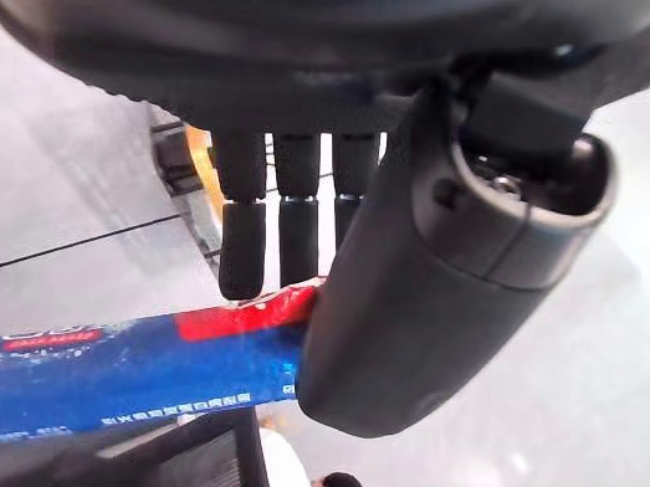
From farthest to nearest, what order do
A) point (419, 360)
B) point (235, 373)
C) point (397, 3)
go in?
1. point (235, 373)
2. point (419, 360)
3. point (397, 3)

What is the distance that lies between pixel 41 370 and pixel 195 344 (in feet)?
0.129

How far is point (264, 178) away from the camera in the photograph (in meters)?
0.139

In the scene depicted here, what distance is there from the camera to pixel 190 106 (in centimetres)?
6.8

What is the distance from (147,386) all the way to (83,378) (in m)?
0.016

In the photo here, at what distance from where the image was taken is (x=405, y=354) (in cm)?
6.6

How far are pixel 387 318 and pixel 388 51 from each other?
40 mm

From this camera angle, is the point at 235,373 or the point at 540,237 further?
the point at 235,373

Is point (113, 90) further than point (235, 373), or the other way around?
point (235, 373)

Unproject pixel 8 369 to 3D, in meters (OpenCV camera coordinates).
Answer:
(-0.083, 0.033, 0.099)

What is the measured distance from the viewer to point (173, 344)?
102 millimetres

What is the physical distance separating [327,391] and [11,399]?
0.082m

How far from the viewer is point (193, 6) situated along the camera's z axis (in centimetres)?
4.5

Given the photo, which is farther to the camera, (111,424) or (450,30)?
(111,424)

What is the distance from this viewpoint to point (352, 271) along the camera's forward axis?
66mm

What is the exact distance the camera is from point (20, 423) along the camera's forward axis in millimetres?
98

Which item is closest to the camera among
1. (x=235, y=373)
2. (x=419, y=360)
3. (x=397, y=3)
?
(x=397, y=3)

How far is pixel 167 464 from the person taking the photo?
511 mm

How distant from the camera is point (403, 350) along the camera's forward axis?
0.214 feet

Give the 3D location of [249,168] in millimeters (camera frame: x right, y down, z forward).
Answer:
(-26, -26, 131)

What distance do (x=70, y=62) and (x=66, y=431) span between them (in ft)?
0.309

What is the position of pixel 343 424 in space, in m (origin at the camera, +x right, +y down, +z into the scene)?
(0.005, 0.043, 0.089)

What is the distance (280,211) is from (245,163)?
0.025 meters
